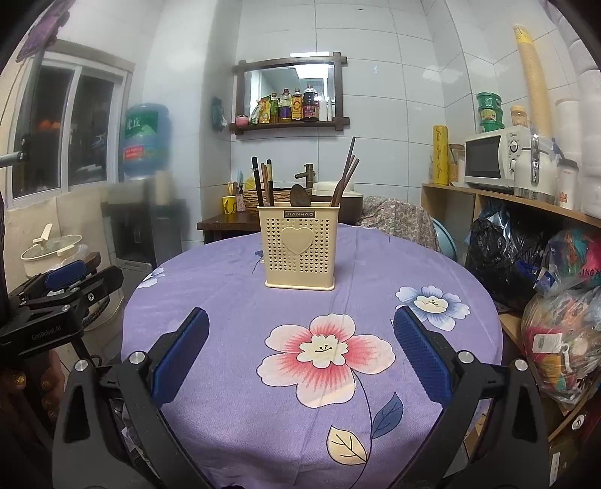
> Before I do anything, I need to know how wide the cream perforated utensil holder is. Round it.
about 5 inches
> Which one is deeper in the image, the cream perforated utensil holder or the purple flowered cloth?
the cream perforated utensil holder
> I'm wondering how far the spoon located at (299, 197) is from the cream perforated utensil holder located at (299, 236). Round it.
about 3 inches
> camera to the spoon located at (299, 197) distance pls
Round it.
about 16 inches
